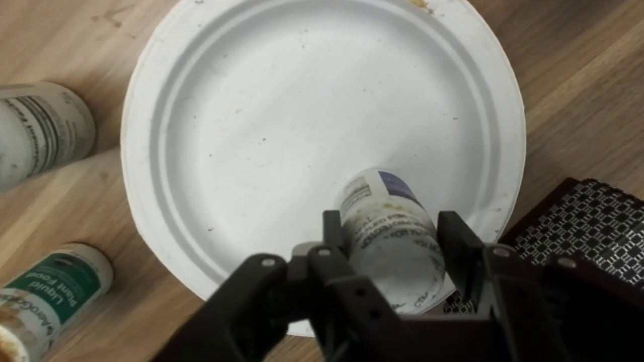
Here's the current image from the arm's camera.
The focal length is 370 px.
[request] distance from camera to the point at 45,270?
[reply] 0.20 m
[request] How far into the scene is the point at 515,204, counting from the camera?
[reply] 0.21 m
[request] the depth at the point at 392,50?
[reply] 0.19 m
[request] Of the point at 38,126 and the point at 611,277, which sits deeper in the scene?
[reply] The point at 38,126
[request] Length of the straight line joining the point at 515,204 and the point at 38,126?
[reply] 0.25 m
